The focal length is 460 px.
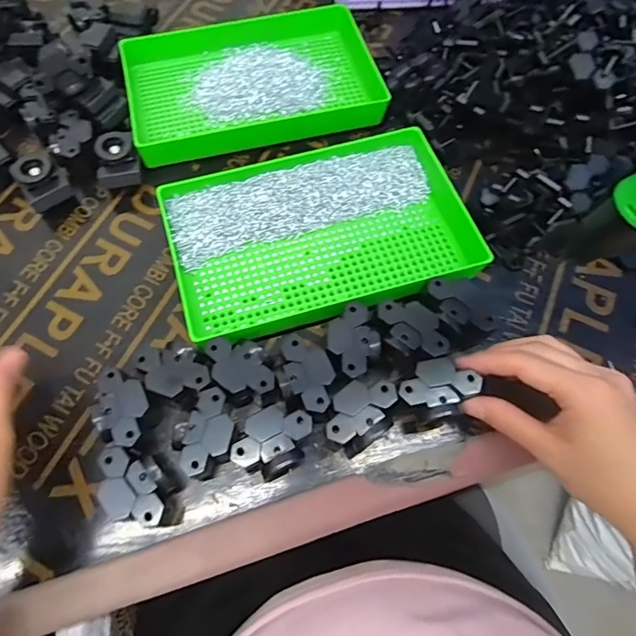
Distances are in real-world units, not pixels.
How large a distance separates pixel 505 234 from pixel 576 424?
182mm

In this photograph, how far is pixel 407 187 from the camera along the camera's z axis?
1.388 ft

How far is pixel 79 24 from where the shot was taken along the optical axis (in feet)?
1.509

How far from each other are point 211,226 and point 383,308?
0.529 feet

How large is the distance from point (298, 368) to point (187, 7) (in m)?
0.470

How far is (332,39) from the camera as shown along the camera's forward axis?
49.3 centimetres

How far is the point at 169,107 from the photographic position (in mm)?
444

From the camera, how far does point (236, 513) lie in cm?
32.2

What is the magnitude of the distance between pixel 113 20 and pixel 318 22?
0.731 ft

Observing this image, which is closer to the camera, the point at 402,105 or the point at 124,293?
the point at 124,293

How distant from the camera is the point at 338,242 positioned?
401 mm

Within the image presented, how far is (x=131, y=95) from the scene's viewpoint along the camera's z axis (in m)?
0.416

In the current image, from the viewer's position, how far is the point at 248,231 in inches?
15.39

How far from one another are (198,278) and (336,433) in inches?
6.67

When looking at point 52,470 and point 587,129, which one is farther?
point 587,129

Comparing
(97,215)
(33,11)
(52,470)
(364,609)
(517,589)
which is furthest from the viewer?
(33,11)

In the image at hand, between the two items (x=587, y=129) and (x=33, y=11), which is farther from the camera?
(x=33, y=11)

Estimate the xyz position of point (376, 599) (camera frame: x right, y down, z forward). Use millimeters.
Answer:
(42, 211, 362)

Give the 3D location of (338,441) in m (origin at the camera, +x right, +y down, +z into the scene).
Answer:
(0.012, 0.081, 0.311)

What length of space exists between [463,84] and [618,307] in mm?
244

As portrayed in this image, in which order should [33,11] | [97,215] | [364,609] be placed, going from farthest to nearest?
1. [33,11]
2. [97,215]
3. [364,609]

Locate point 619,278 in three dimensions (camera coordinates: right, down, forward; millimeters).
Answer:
(256, -36, 426)

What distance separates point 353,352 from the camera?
1.094 feet
